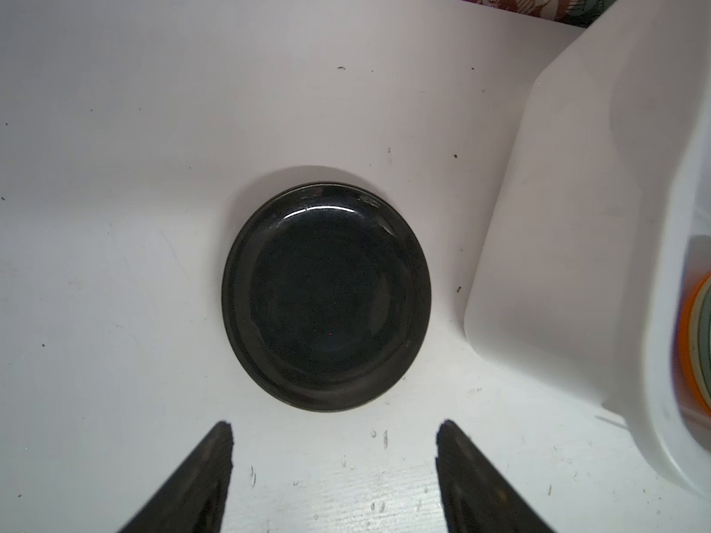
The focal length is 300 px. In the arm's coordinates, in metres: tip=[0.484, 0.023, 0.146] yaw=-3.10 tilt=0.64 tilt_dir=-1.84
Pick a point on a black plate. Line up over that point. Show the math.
Black plate: pixel (327, 283)
Where the gripper would land: (291, 368)
Offset right in the picture ≈ 0.027 m
Offset up in the picture ≈ 0.055 m
Picture right, in the arm's axes = (cos(yaw), sin(yaw)) = (cos(-3.10), sin(-3.10)) = (-0.999, -0.042)
Picture up, in the arm's axes = (-sin(yaw), cos(yaw)) = (0.042, -0.999)
Move = offset right * picture right + offset up * picture up = 0.027 * (-0.999, -0.042) + 0.055 * (0.042, -0.999) = (-0.025, -0.056) m
New position = tip + move = (0.484, 0.023) + (-0.025, -0.056) = (0.459, -0.033) m
Length of the move = sqrt((-0.025)^2 + (-0.056)^2) = 0.061 m
Lined up to begin with (within 0.02 m)? 0.061 >= 0.02, so no
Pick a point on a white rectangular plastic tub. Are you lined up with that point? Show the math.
White rectangular plastic tub: pixel (683, 203)
Where the gripper would land: (291, 368)
Offset right in the picture ≈ 0.133 m
Offset up in the picture ≈ 0.074 m
Picture right, in the arm's axes = (cos(yaw), sin(yaw)) = (cos(-3.10), sin(-3.10)) = (-0.999, -0.042)
Picture up, in the arm's axes = (-sin(yaw), cos(yaw)) = (0.042, -0.999)
Move = offset right * picture right + offset up * picture up = 0.133 * (-0.999, -0.042) + 0.074 * (0.042, -0.999) = (-0.130, -0.080) m
New position = tip + move = (0.484, 0.023) + (-0.130, -0.080) = (0.354, -0.057) m
Length of the move = sqrt((-0.130)^2 + (-0.080)^2) = 0.153 m
Lined up (within 0.02 m)? 0.153 >= 0.02, so no
